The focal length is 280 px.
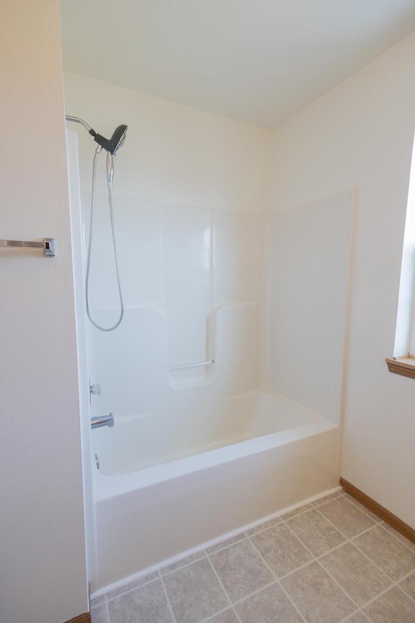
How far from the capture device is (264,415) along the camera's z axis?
7.11 ft

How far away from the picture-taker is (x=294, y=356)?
6.65 ft

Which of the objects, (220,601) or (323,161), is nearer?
(220,601)

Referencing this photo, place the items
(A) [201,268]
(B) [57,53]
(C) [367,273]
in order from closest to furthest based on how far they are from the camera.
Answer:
(B) [57,53] → (C) [367,273] → (A) [201,268]

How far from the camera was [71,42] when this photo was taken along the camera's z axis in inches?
52.7

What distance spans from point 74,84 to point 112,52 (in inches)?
12.3

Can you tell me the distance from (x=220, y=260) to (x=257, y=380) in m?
1.02

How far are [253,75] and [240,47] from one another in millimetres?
210

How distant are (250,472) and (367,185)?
64.2 inches

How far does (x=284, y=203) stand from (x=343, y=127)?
1.85 feet

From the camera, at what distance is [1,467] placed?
868 millimetres

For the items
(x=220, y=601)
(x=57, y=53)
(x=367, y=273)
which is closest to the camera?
(x=57, y=53)

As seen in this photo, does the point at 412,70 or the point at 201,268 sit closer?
the point at 412,70

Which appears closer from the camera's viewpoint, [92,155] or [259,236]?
[92,155]

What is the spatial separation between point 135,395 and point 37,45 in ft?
5.46

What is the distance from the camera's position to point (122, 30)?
1.28 m

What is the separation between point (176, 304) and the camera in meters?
1.95

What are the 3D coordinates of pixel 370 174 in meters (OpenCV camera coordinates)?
(0.87, -0.73, 1.50)

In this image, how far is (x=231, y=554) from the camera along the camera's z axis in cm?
132

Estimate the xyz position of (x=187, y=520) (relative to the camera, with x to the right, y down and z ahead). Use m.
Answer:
(-0.09, 0.96, 1.29)

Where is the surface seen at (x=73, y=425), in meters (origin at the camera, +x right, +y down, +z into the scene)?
(-0.45, 0.38, 0.94)

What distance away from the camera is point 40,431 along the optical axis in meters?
0.90

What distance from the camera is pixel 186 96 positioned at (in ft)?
5.72
